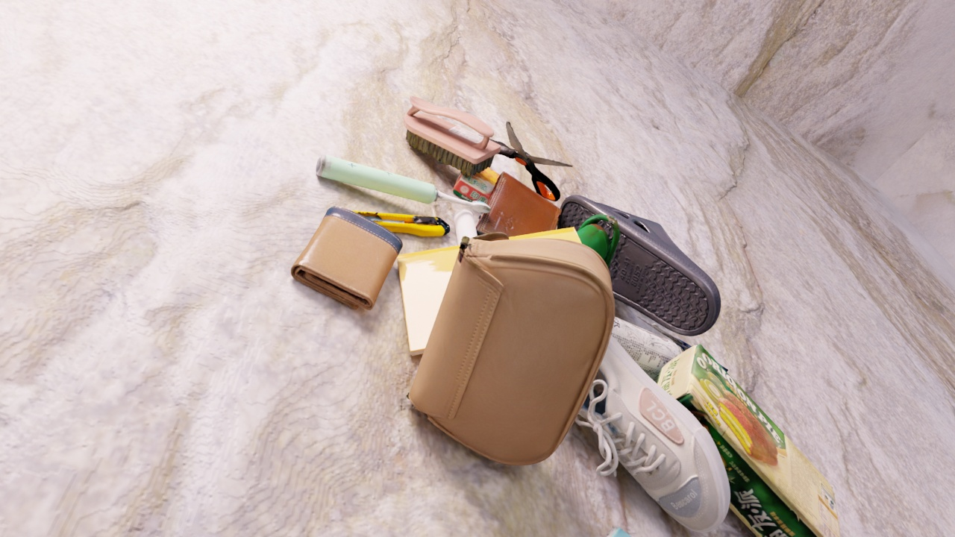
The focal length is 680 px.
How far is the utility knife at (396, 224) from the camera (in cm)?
80.7
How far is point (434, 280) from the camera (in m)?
0.717
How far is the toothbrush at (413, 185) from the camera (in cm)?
83.8
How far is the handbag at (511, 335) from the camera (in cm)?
60.0
